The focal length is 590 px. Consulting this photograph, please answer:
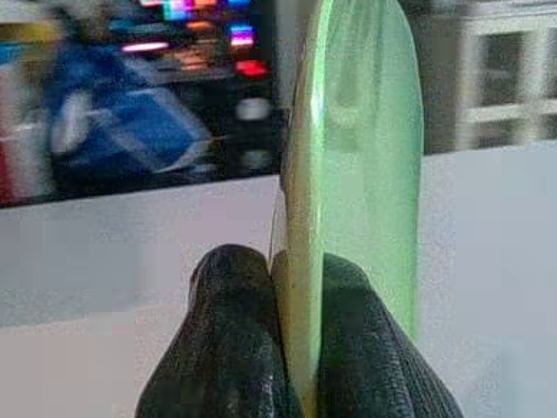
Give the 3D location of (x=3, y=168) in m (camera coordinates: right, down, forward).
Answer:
(-0.421, -0.063, 0.863)

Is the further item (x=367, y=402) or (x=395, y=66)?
(x=395, y=66)

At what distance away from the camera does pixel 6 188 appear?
34.29 inches

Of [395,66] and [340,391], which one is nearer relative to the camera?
[340,391]

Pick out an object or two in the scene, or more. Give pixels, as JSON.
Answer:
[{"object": "green plate", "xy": [350, 149]}]

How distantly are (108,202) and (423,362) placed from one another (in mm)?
818

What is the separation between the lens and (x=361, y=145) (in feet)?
0.588

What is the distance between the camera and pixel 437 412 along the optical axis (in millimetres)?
62

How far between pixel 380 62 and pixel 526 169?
81.2 cm

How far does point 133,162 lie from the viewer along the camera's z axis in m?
0.958

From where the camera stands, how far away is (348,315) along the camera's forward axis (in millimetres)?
70

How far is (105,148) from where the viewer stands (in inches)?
36.87

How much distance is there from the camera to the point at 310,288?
0.070 metres

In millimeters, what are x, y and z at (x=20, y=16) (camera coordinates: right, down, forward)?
(-394, -295, 867)

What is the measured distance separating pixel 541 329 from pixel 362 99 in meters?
0.367

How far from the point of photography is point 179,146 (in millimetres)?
988
